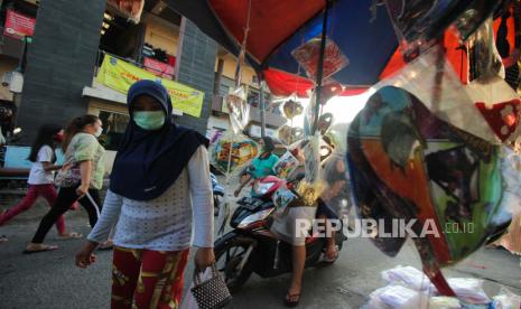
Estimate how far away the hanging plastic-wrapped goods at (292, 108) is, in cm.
326.7
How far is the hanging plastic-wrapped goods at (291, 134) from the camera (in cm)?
299.9
